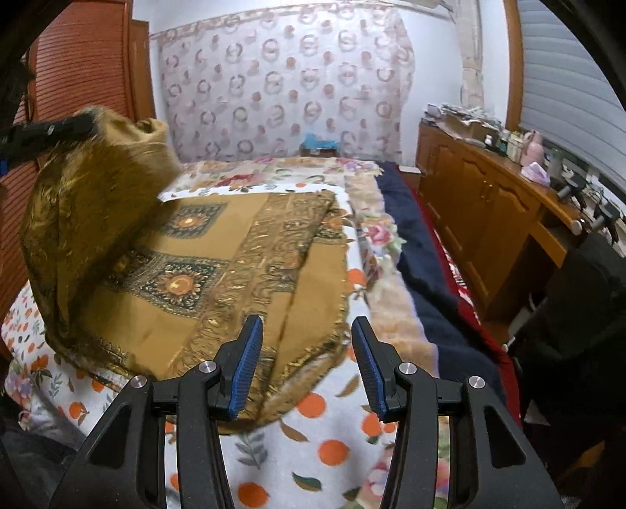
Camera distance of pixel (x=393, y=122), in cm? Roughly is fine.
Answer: It's 175 cm away.
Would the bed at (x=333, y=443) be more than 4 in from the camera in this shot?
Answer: Yes
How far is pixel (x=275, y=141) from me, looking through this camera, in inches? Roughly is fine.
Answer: 78 in or so.
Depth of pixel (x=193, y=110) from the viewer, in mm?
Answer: 1745 mm or so.
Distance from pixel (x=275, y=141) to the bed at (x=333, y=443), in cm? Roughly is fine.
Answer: Roughly 221 cm.
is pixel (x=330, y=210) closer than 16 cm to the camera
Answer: No
